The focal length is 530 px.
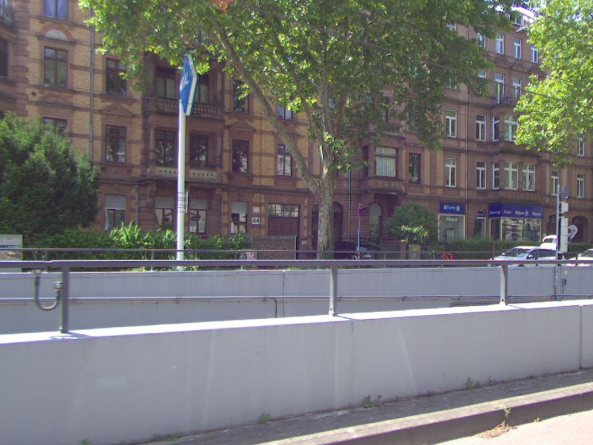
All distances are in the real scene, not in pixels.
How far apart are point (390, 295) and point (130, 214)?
66.8ft

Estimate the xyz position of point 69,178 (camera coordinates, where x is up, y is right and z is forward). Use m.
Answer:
(1.84, -9.81, 24.18)

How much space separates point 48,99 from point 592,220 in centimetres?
4538

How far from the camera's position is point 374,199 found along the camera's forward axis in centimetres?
3753

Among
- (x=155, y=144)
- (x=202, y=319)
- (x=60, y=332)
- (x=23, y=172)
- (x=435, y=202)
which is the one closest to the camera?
(x=60, y=332)

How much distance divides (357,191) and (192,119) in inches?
480

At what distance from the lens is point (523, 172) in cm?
4283

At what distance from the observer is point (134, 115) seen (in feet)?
101

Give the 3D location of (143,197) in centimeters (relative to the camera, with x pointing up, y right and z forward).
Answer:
(136, -849, 3060)

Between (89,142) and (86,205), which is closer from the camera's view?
(86,205)

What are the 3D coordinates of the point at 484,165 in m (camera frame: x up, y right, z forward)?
(4.46, 15.29, 42.34)

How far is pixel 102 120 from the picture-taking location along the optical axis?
98.8 feet

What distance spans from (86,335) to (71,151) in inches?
646

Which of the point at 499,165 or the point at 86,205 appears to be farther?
the point at 499,165

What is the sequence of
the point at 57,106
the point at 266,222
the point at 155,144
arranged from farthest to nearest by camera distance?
the point at 266,222
the point at 155,144
the point at 57,106

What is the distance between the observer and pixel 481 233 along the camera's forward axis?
112ft

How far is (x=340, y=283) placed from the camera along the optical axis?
44.1 ft

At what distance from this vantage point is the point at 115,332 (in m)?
11.1

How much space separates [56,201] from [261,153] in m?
13.4

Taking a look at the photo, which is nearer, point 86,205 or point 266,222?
point 86,205

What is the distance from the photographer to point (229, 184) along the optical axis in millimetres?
32854

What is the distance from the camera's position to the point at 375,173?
36332mm

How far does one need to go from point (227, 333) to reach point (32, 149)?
51.0 feet
